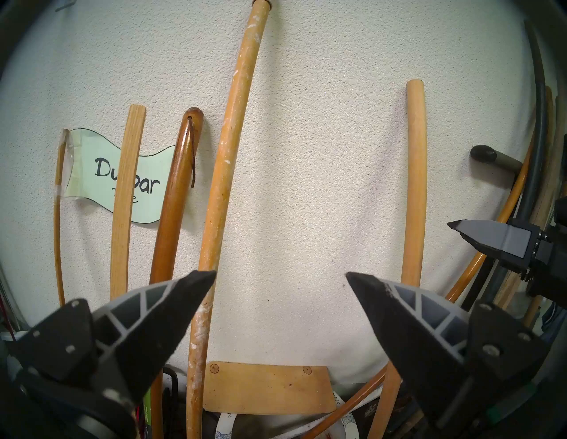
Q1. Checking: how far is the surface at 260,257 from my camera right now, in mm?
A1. 448 mm

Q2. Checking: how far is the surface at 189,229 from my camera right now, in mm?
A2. 408 mm

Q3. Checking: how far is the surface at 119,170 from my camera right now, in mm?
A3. 233 mm

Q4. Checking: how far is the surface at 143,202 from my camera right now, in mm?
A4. 365 mm

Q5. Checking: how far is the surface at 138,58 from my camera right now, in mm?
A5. 286 mm

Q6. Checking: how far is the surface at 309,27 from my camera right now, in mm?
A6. 296 mm

